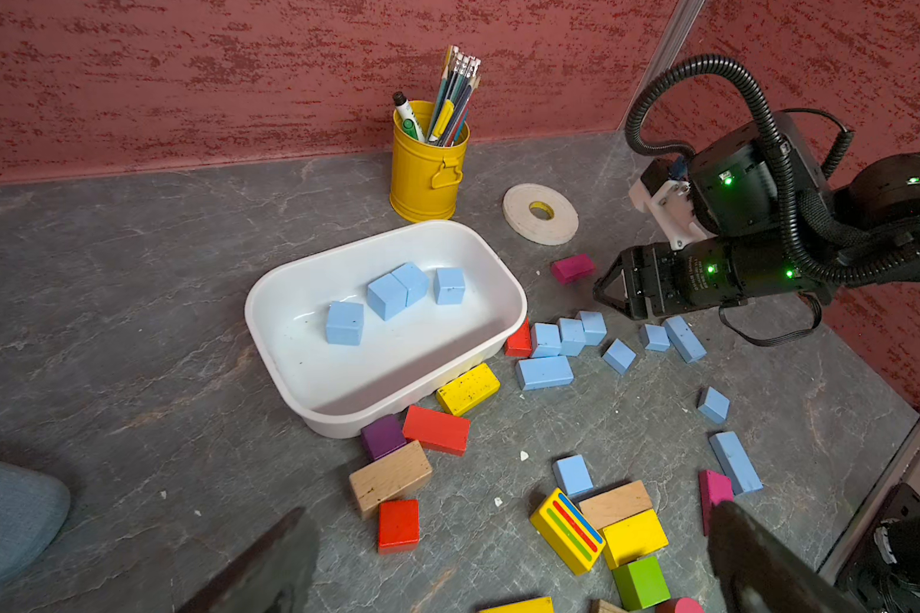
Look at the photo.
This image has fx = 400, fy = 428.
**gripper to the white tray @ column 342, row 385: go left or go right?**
Left

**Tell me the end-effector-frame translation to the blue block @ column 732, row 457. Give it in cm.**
Right: 24.4cm, down: 25.9cm, forward: 25.7cm

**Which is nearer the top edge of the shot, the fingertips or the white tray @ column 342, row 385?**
The white tray @ column 342, row 385

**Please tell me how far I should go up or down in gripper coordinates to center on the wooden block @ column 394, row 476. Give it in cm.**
Down: 17.9cm

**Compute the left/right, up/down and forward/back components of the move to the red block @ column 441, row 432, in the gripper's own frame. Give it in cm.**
Left: 6.6cm, down: 18.3cm, forward: 21.5cm

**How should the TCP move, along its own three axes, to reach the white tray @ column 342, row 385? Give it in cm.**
Left: 16.3cm, down: 15.5cm, forward: 24.3cm

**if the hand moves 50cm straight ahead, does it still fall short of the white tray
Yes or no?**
No

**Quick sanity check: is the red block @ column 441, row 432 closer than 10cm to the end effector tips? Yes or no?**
No

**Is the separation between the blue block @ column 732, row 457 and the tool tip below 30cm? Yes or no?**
No

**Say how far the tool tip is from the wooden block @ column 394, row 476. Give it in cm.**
26.1cm

